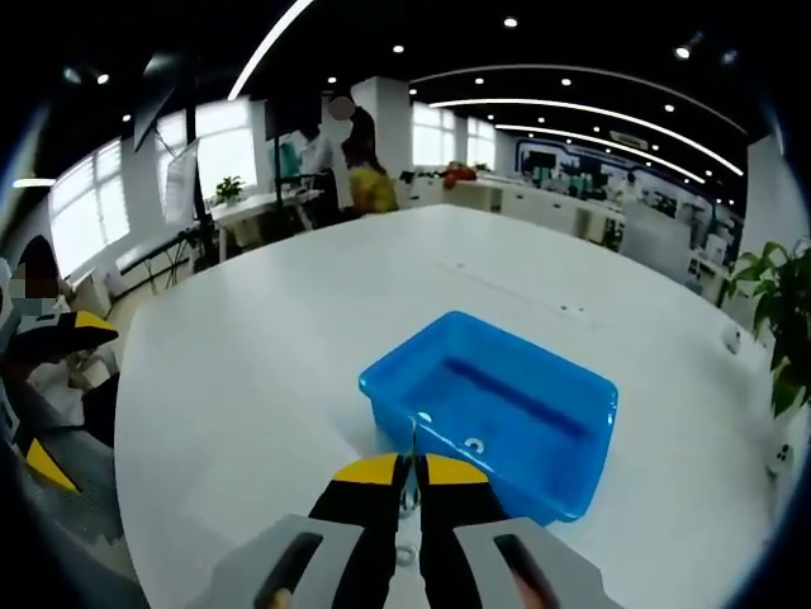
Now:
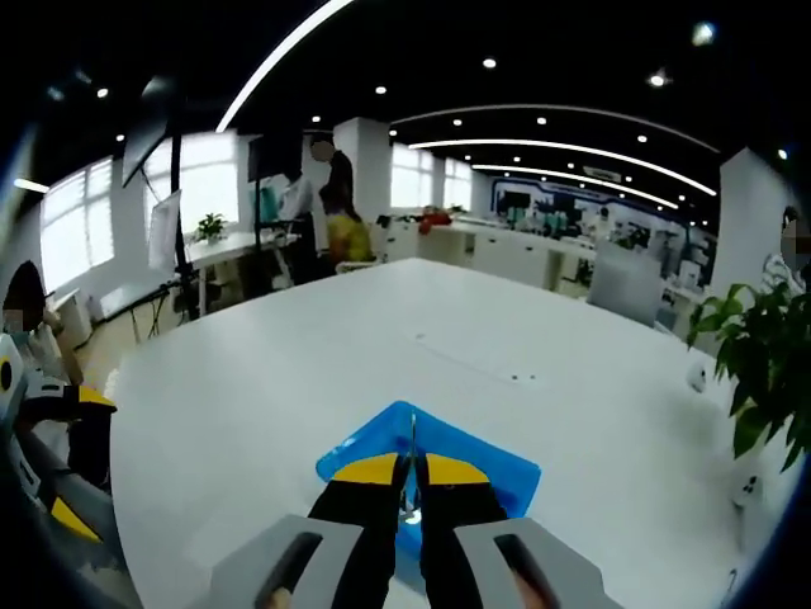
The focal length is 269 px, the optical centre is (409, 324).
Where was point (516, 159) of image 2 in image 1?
[540, 120]
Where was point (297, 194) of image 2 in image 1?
[315, 153]
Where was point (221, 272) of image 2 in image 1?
[241, 233]
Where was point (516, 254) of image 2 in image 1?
[543, 212]
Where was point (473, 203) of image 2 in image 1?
[497, 162]
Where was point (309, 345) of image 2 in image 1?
[339, 274]
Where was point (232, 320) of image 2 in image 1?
[254, 260]
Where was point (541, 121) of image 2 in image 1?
[566, 82]
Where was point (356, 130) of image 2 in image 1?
[375, 88]
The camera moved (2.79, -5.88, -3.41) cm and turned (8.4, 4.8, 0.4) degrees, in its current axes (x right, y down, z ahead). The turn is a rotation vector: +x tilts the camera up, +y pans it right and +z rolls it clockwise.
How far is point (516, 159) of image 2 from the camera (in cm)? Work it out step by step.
Same point in image 1: (540, 120)
Lens distortion: too large to triangulate
Estimated depth ≈ 468.8 cm
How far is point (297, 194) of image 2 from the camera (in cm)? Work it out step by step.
Same point in image 1: (315, 153)
Lens distortion: too large to triangulate
Estimated depth ≈ 211.4 cm
